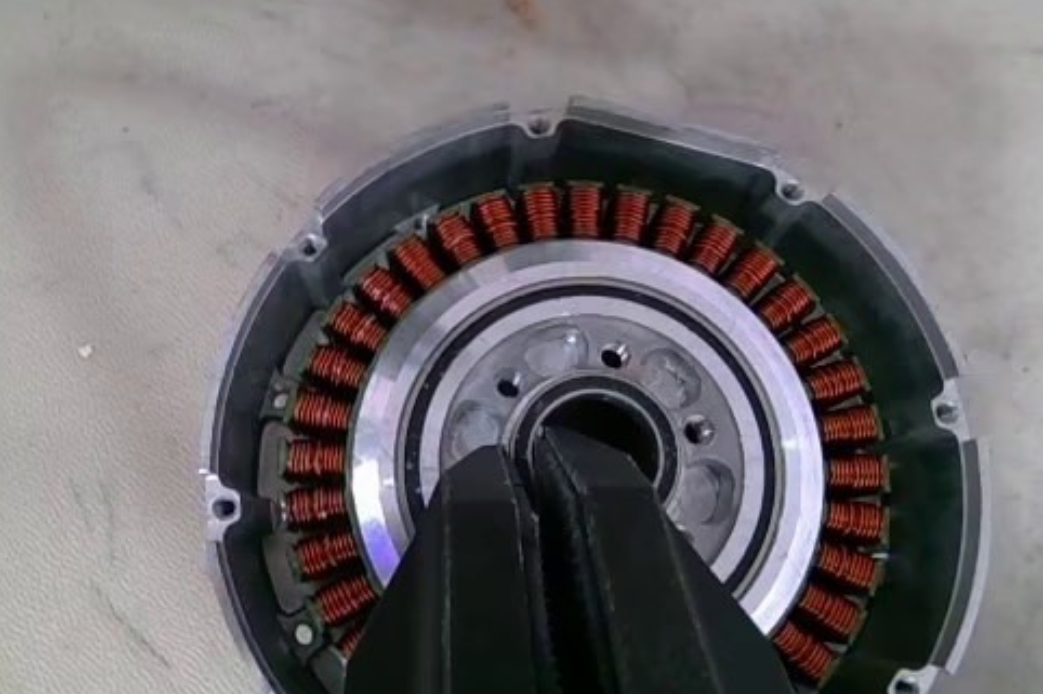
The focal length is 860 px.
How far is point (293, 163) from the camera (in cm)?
14.7
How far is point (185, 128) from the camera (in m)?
0.15
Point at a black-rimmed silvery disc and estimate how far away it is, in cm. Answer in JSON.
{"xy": [615, 275], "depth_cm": 11.5}
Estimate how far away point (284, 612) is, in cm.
11.1
